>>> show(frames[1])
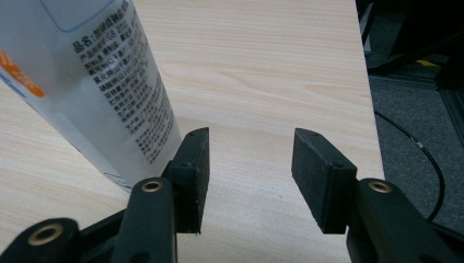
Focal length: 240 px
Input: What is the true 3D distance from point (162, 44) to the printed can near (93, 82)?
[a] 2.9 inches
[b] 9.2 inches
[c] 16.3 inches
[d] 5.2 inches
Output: [b] 9.2 inches
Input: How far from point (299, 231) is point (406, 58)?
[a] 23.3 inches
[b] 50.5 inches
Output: [b] 50.5 inches
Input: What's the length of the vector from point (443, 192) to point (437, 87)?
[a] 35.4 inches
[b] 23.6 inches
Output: [b] 23.6 inches
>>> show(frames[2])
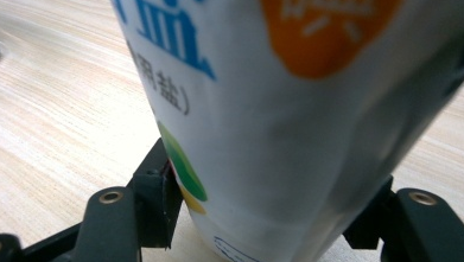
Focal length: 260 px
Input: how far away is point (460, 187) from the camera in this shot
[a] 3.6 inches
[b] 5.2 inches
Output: [b] 5.2 inches
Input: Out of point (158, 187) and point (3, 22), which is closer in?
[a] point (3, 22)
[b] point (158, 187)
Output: [b] point (158, 187)
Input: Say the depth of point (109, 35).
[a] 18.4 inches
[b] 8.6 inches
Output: [b] 8.6 inches
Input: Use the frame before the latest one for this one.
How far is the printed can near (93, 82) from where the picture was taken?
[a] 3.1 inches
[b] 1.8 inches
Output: [a] 3.1 inches
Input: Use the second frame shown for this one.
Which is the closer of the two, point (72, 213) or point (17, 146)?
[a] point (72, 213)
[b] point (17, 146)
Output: [a] point (72, 213)
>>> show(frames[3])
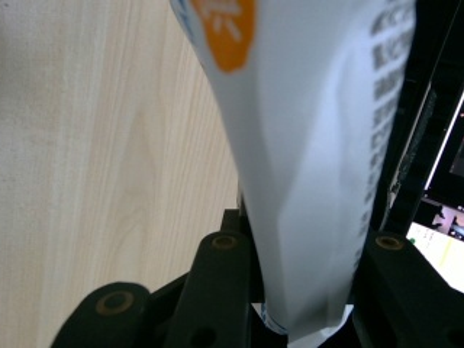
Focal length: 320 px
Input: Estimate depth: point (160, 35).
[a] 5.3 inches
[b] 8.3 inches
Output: [b] 8.3 inches
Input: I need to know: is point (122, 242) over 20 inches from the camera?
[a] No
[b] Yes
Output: [a] No
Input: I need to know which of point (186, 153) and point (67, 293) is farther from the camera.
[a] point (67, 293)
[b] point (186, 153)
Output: [b] point (186, 153)
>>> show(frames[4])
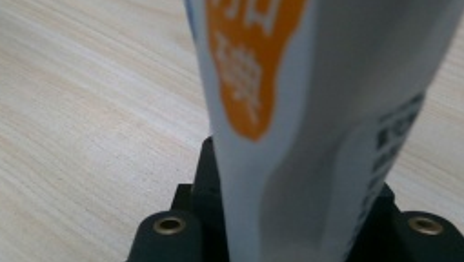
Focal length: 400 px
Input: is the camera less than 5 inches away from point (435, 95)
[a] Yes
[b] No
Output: [b] No
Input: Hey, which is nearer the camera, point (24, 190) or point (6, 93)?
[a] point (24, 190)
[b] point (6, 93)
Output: [a] point (24, 190)
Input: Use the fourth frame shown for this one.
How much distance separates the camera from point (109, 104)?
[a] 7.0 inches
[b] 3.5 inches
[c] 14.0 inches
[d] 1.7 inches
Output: [a] 7.0 inches
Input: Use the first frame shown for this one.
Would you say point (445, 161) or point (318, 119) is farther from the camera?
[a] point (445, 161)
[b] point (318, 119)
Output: [a] point (445, 161)
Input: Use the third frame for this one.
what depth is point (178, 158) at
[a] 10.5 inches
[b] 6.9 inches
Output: [a] 10.5 inches
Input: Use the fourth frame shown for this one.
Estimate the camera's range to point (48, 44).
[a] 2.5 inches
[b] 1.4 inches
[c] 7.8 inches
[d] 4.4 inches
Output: [c] 7.8 inches
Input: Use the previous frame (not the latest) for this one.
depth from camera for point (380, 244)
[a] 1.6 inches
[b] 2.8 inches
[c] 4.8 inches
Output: [b] 2.8 inches
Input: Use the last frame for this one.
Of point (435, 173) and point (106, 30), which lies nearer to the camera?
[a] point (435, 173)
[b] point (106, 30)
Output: [a] point (435, 173)
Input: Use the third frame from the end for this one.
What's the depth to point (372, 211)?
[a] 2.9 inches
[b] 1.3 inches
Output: [a] 2.9 inches
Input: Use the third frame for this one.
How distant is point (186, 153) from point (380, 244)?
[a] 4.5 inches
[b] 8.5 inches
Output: [b] 8.5 inches
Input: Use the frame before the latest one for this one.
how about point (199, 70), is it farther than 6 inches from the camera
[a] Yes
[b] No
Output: [a] Yes
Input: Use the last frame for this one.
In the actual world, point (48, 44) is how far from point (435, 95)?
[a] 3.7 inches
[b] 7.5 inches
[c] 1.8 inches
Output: [b] 7.5 inches
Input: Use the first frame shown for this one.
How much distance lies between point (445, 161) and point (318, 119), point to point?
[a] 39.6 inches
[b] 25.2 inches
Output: [a] 39.6 inches
